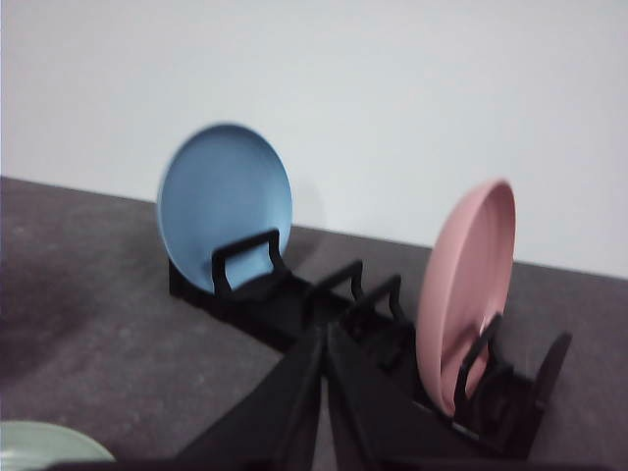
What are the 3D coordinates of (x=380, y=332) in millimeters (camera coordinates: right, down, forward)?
(61, 104, 470)

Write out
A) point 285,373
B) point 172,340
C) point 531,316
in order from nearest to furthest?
point 285,373 < point 172,340 < point 531,316

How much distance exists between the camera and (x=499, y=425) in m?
0.38

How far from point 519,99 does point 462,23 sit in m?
0.14

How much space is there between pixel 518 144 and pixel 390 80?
21.8 cm

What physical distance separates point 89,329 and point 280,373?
43.0 cm

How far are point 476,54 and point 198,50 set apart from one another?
434 millimetres

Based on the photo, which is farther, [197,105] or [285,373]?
[197,105]

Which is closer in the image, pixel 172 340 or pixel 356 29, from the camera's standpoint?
pixel 172 340

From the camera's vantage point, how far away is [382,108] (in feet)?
2.29

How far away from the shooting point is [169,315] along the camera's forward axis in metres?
0.49

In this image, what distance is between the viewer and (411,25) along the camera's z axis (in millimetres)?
653

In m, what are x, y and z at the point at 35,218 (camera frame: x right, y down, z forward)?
(-0.447, -0.025, 0.696)

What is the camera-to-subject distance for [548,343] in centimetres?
51.7

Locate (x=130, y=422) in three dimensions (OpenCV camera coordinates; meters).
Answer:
(-0.150, 0.148, 0.350)

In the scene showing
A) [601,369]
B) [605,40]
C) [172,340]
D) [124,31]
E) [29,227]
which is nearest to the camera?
[172,340]

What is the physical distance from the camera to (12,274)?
0.54 meters

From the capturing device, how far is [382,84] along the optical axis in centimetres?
68.8

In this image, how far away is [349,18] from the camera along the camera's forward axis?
0.67 metres

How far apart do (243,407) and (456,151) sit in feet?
2.22

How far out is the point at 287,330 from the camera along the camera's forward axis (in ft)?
1.57

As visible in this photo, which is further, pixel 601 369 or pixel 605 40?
pixel 605 40

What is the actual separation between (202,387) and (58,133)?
25.85 inches
